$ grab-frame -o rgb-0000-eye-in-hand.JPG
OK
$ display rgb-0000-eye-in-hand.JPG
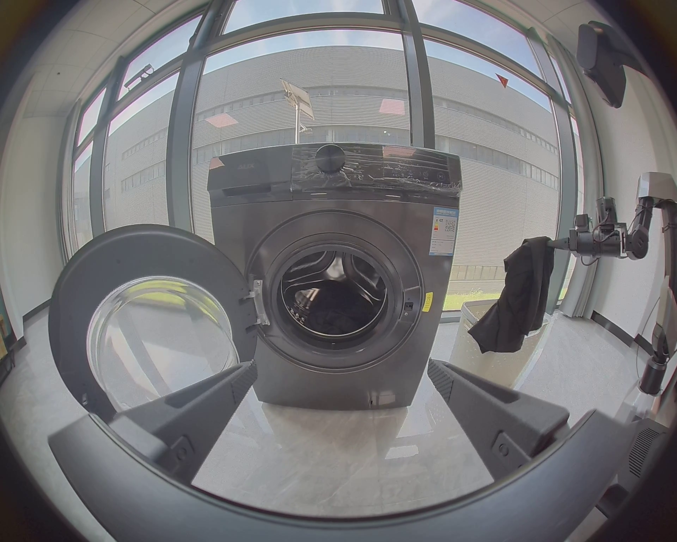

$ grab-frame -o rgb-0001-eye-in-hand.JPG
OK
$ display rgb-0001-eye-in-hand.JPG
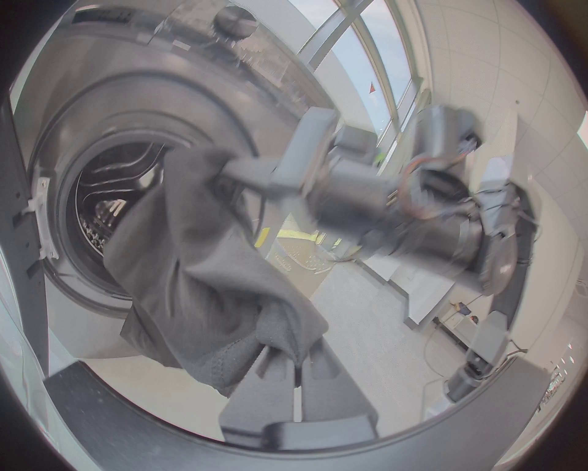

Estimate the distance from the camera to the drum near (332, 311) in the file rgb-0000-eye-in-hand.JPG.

25.5in

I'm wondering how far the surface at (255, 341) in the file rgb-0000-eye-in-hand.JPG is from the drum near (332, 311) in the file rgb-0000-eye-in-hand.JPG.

11.5in

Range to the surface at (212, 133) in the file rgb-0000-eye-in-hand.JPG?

33.6in

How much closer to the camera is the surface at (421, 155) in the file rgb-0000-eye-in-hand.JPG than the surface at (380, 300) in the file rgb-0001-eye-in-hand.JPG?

49.8in

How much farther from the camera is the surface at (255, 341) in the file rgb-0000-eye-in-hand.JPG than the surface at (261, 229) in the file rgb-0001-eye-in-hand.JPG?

2.5in

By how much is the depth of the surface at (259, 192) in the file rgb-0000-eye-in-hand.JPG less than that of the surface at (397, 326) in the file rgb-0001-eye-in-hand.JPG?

34.4in

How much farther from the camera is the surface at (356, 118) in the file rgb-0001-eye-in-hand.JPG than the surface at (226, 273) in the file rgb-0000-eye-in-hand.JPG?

34.2in

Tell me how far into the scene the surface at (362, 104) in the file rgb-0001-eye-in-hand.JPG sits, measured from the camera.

44.8in

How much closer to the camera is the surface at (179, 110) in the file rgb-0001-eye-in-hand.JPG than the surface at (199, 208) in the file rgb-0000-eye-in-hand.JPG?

34.0in

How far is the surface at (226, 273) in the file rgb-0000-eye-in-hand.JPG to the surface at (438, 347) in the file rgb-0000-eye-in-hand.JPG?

42.0in

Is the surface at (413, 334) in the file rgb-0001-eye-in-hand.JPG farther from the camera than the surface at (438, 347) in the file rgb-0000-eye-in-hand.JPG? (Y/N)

Y

